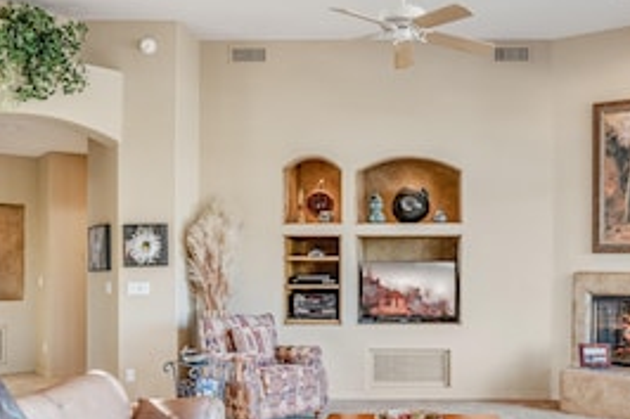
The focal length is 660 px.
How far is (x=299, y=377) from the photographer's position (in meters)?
5.56

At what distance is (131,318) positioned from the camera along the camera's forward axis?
6279 millimetres

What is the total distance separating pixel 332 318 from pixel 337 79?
7.84ft

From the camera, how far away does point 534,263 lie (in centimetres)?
622

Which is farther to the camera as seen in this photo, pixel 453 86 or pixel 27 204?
pixel 27 204

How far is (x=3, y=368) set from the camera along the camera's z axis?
28.6 ft

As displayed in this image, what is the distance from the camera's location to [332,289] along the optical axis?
673cm

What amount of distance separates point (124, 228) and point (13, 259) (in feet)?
11.0

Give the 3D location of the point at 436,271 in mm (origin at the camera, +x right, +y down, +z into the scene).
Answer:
(1278, 639, 6601)

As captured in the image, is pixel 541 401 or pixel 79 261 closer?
pixel 541 401

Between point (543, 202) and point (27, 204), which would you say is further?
point (27, 204)

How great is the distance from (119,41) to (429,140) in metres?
2.99

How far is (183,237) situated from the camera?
6395 millimetres

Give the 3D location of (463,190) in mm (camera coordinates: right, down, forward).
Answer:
(1499, -178, 6429)

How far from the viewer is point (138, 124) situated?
6.37 metres

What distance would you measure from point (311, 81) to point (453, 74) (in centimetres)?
141

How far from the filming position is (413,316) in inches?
259

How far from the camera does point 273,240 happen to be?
6.73 meters

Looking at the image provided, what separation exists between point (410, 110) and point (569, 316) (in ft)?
8.39

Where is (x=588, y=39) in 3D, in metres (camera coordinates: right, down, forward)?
(2.64, -1.62, 6.14)

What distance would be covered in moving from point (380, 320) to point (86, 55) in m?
3.65
